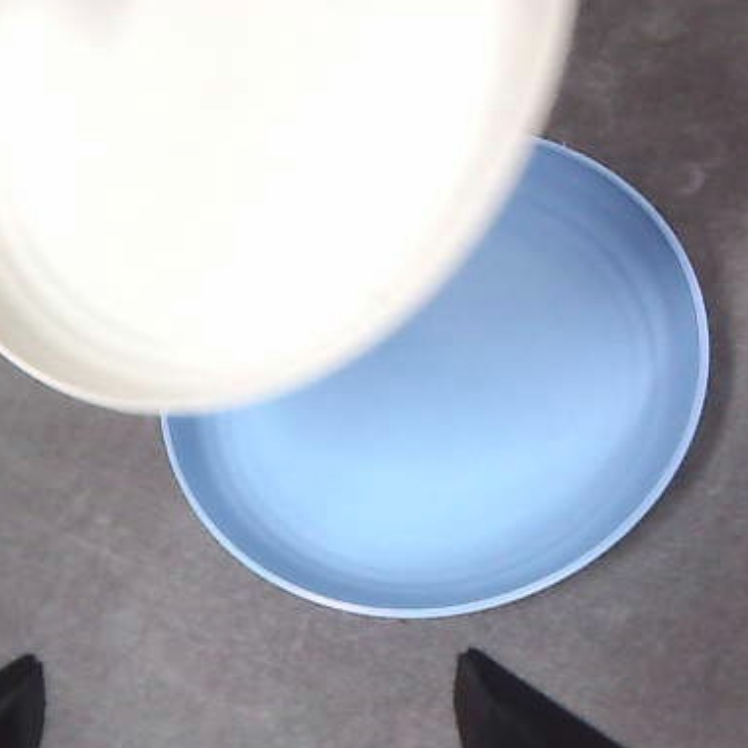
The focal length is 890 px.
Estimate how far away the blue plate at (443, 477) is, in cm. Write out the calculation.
Real span ~ 18.7 cm
Edges: (262, 573), (688, 262)
Span in the image = sqrt((688 - 262)**2 + (573 - 262)**2) = 527 px
Depth = focal length * real span / span in the image = 890 * 18.7 / 527 = 31.6 cm
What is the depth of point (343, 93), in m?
0.260
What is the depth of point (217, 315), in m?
0.275
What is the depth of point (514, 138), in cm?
23.6
